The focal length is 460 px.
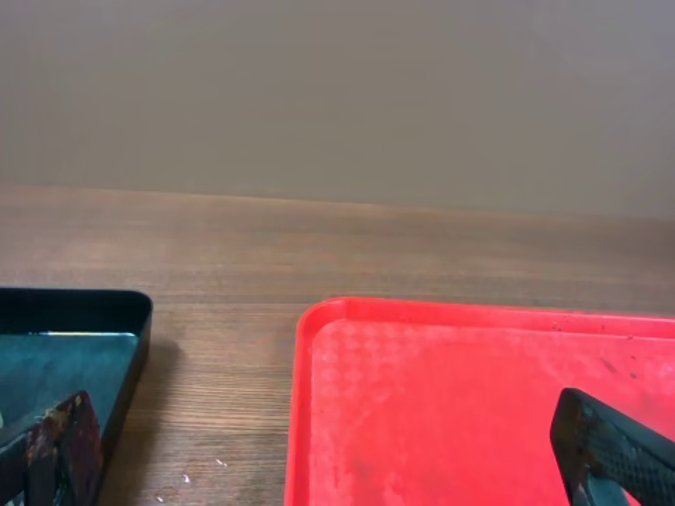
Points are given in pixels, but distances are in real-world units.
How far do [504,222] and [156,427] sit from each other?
1.620 ft

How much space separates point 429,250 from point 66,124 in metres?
0.464

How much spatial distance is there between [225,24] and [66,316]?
35.9 centimetres

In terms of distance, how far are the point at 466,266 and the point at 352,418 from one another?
0.256m

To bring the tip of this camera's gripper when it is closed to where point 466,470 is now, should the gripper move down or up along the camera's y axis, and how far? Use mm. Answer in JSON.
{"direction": "down", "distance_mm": 99}

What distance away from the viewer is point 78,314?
0.337 m

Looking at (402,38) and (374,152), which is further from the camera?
(374,152)

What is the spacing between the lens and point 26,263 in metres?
0.427

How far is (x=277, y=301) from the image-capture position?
1.362 ft

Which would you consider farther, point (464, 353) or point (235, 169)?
point (235, 169)

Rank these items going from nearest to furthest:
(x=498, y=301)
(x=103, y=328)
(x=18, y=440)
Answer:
(x=18, y=440)
(x=103, y=328)
(x=498, y=301)

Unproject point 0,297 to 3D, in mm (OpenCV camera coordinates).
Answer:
(-247, 32, 326)

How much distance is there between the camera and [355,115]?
0.571 m

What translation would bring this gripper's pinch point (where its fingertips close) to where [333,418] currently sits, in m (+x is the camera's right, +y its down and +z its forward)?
(0.001, 0.076, 0.208)

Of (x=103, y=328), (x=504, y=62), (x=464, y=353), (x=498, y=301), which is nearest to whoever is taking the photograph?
(x=103, y=328)

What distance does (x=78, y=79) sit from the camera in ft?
1.717

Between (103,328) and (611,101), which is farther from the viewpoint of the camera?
(611,101)

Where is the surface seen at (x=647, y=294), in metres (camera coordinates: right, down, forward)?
(0.331, 0.044, 0.490)

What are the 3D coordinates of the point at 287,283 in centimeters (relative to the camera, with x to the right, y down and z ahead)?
(-4.9, 2.9, 44.2)

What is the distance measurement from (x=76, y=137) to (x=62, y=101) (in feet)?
0.141

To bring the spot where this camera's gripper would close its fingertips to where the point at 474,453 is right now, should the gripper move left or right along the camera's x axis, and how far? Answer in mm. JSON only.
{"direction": "right", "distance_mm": 90}

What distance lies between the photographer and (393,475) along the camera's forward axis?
0.271 meters

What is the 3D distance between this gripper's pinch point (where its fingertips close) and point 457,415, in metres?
0.249

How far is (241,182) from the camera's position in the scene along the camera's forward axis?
60.2 centimetres

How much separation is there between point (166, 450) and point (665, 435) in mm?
335

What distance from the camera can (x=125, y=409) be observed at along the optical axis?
0.942 feet

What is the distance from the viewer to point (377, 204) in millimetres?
624
